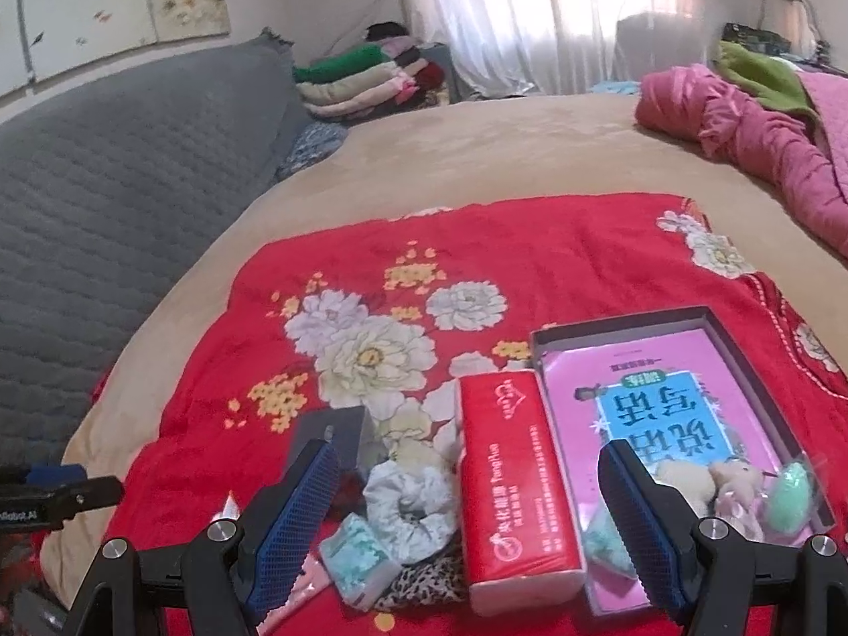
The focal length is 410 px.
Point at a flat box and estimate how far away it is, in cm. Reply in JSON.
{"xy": [767, 403], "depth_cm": 33.5}
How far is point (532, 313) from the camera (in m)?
0.532
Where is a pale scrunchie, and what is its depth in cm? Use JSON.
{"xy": [407, 510], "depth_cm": 33.9}
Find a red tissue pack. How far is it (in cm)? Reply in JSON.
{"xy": [518, 480], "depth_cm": 26.9}
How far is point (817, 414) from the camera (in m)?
0.324
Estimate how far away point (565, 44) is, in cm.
222.7
